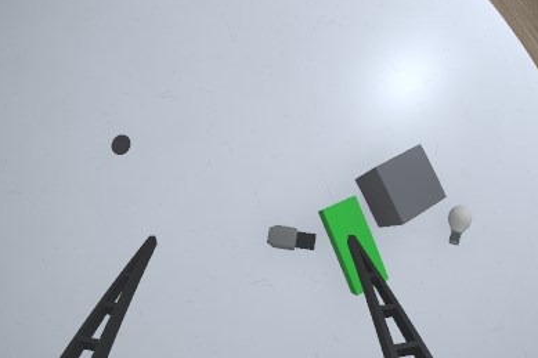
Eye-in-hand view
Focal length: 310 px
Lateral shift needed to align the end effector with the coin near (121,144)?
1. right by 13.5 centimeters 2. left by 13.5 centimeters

2. left by 13.5 centimeters

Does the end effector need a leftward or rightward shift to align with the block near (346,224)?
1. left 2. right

2. right

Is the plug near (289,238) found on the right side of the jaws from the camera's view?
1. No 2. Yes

2. Yes

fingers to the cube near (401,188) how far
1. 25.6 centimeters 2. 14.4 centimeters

2. 14.4 centimeters

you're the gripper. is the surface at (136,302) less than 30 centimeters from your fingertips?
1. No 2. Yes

2. Yes

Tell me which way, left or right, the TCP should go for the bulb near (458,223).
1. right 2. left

1. right

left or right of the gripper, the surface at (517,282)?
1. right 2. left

1. right

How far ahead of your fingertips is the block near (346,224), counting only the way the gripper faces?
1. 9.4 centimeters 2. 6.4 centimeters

1. 9.4 centimeters

